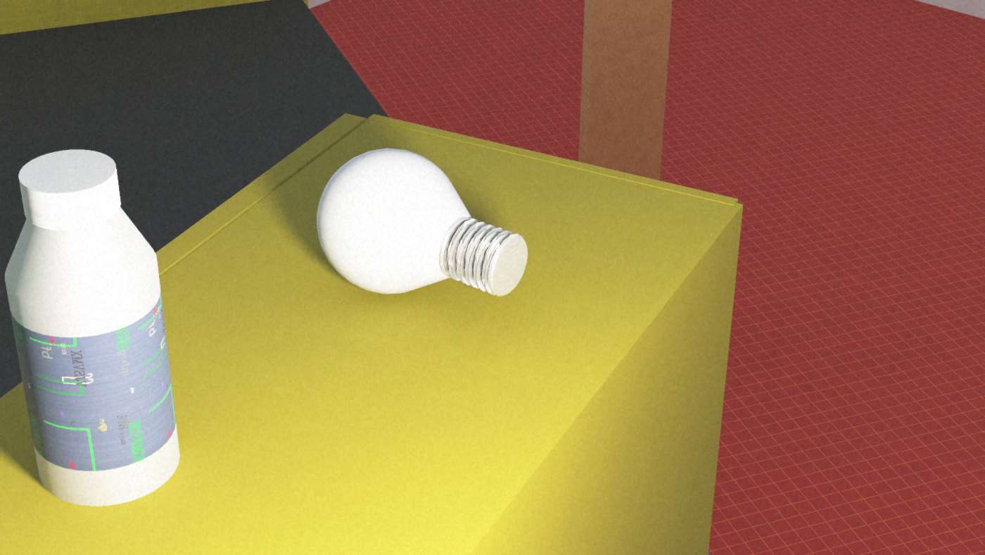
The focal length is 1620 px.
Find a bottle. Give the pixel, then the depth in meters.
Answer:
(90,335), 0.514 meters

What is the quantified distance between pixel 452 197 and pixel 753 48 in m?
3.355

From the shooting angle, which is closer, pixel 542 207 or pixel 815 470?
pixel 542 207

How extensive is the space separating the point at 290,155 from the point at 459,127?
2.752 m

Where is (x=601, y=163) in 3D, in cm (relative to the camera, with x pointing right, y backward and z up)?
(17.7, -263.1, 18.6)

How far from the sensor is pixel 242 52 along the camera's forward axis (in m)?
2.082

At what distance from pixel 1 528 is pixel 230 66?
1.555 m

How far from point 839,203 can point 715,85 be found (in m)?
0.591

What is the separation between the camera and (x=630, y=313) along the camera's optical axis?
2.150ft

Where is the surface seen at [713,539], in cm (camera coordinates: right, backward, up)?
(32.1, -235.3, -38.1)

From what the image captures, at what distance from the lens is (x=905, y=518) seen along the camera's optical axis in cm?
239.7

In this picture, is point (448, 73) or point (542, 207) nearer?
point (542, 207)

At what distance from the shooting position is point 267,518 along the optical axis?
0.544 meters

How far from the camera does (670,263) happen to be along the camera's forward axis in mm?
690

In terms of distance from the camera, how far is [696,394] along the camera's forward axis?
2.437 ft

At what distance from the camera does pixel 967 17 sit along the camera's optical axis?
407.2 centimetres

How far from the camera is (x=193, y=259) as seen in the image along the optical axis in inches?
27.15

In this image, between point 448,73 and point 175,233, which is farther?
point 448,73
